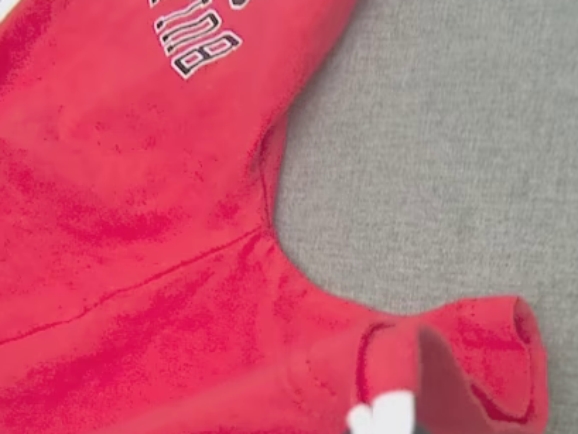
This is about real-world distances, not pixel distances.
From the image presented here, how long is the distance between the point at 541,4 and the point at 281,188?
0.310 ft

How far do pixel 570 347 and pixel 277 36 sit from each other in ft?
0.456

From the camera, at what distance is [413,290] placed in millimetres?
201

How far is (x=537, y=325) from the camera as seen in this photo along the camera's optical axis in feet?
0.584

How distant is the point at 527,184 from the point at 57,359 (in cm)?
16.4

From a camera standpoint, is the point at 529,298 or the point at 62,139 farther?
the point at 62,139

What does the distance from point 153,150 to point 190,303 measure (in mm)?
58

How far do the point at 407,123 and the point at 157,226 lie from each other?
0.304 ft

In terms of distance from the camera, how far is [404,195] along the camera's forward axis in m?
0.213

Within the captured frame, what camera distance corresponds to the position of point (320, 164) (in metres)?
0.232

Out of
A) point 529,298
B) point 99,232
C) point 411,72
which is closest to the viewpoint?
point 529,298

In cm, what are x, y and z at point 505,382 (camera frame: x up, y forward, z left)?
(-4.1, 16.8, -5.4)

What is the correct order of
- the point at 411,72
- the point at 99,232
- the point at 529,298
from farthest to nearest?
the point at 99,232 → the point at 411,72 → the point at 529,298

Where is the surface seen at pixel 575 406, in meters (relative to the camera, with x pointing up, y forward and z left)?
(-0.047, 0.167, -0.073)

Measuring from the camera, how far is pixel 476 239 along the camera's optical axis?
19.5cm

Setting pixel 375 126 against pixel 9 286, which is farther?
pixel 9 286

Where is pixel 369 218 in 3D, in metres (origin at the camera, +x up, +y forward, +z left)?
(-0.001, 0.216, -0.024)

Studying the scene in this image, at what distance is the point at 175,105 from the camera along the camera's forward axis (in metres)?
0.262

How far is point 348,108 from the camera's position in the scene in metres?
0.234

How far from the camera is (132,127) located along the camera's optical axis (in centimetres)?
26.7

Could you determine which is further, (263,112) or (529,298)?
(263,112)

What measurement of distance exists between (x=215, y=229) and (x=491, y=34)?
10.5 centimetres

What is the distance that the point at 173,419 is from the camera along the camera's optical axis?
0.201 metres
